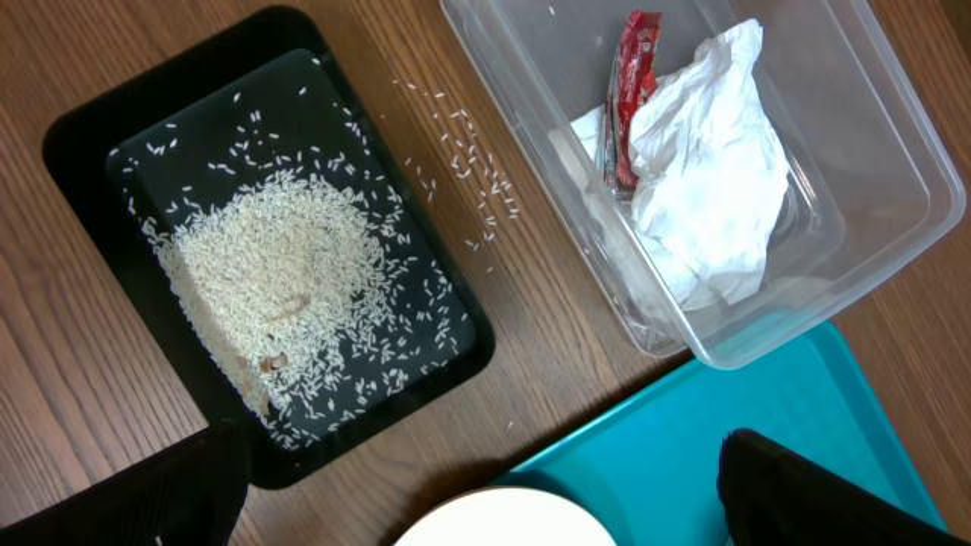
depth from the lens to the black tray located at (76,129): 30.6 centimeters
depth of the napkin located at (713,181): 32.7 centimeters
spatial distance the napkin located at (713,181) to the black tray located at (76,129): 41.1 centimeters
